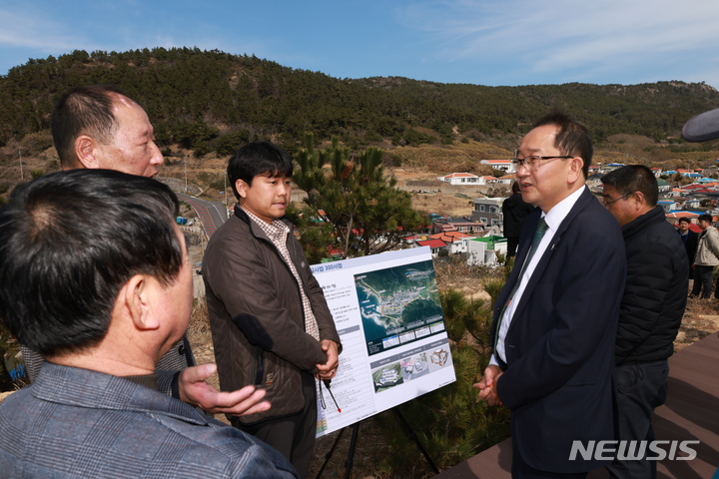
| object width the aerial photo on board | 34.0 centimetres. |
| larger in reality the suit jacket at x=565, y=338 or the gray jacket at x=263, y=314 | The suit jacket. |
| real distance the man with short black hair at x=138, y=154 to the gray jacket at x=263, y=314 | 50.9 centimetres. |
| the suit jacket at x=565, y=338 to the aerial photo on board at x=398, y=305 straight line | 68.5 centimetres. |
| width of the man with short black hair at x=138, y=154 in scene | 55.9 centimetres. |
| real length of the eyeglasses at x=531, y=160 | 16.1 centimetres. |
